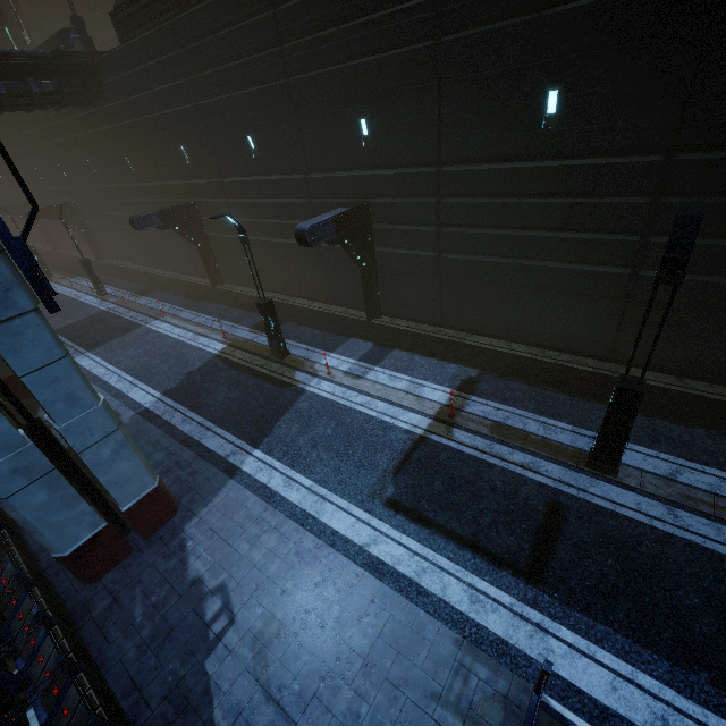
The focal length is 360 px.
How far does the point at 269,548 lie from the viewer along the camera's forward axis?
803 centimetres

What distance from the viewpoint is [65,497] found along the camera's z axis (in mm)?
6914

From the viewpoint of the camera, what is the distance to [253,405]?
12.3 meters

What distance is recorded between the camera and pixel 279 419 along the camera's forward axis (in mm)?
11594

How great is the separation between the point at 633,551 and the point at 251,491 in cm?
846

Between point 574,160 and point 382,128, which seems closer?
point 574,160

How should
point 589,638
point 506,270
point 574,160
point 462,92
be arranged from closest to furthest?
point 589,638, point 574,160, point 462,92, point 506,270

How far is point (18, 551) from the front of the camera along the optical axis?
316 inches

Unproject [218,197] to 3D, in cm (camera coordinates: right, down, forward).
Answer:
(-776, -885, 1947)

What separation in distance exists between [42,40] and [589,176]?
6298 cm

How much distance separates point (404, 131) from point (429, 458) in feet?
34.4

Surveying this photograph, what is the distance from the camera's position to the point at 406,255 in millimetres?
14188

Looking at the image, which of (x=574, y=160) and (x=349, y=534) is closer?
(x=349, y=534)

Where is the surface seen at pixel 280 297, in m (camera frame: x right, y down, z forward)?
(-4.53, -3.59, 20.00)

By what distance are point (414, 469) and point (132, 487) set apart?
21.4 ft

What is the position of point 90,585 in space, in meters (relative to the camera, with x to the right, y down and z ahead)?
(-5.90, 4.82, 7.84)

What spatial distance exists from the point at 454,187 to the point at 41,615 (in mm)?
14320

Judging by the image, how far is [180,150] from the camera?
1925cm

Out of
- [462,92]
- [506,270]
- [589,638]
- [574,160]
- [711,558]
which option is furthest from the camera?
[506,270]

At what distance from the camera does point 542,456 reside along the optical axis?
9156 millimetres

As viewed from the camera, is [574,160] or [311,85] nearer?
[574,160]

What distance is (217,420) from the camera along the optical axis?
39.2ft

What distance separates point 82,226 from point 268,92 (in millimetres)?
26393
